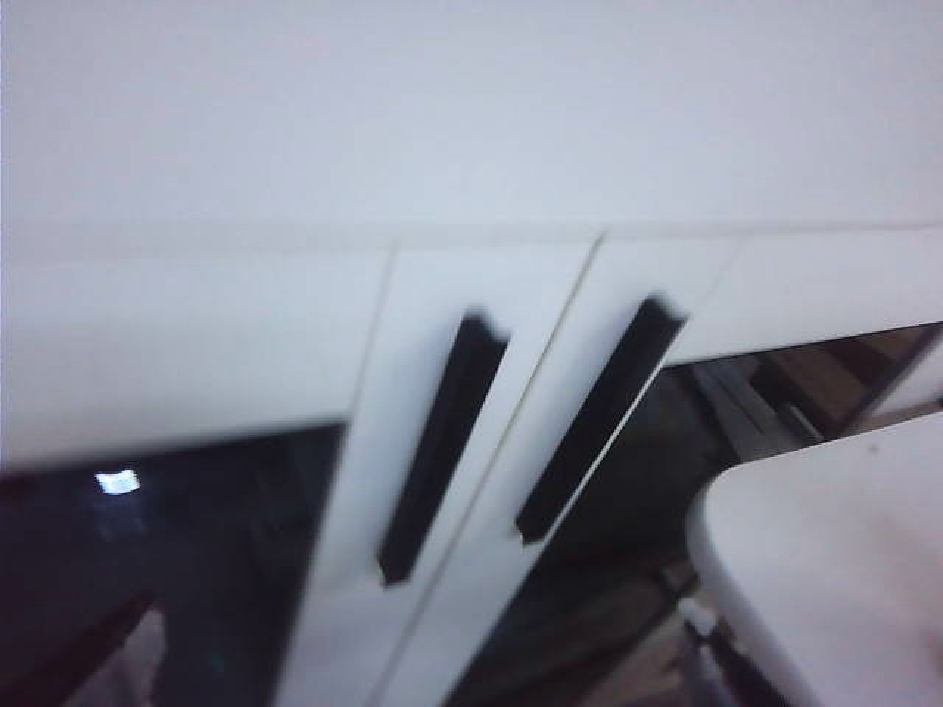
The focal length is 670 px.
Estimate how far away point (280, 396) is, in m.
0.190
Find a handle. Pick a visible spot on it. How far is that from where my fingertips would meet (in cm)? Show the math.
Where the fingertips would meet: pixel (418, 623), depth ~ 9.5 cm
Handle: pixel (476, 352), depth ~ 19.5 cm
Ahead = object depth - fingertip depth = 19.5 - 9.5 = 10.0 cm
Right of the fingertips ~ 0.7 cm
Down from the fingertips ~ -3.9 cm
Distance = sqrt(ahead**2 + right**2 + down**2) = sqrt(10.0**2 + 0.7**2 + (-3.9)**2) = 10.8 cm
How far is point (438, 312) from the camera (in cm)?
19.5
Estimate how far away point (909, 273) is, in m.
0.331
